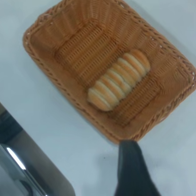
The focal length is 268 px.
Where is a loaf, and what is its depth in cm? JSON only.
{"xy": [119, 86], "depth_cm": 51.7}
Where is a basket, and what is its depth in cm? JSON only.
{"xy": [65, 22], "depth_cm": 56.6}
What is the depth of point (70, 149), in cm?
55.1
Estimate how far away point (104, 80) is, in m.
0.527
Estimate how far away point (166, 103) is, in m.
0.478
